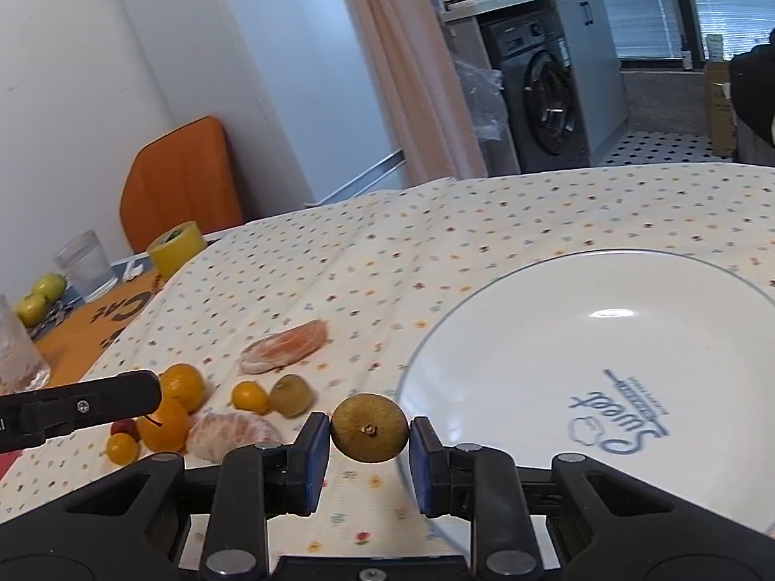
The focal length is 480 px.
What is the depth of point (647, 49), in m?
2.025
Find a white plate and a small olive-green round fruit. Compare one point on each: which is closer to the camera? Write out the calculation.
White plate: at (651, 363), depth: about 22.5 cm
Small olive-green round fruit: at (367, 424), depth: about 13.5 cm
Compare the depths: 13.5 < 22.5
Closer: small olive-green round fruit
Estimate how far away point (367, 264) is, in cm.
43.9
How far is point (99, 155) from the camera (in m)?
1.190
